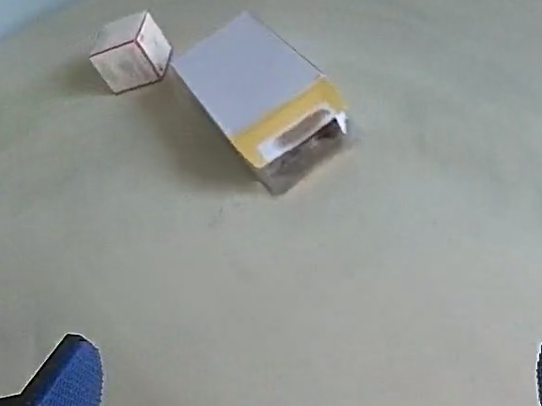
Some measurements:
For a two-finger grasp, how wide is the cube box at <131, 53> in centimetres?
5.5
What's the depth of the cube box at <131, 53> in this frame in centimetres?
38.2
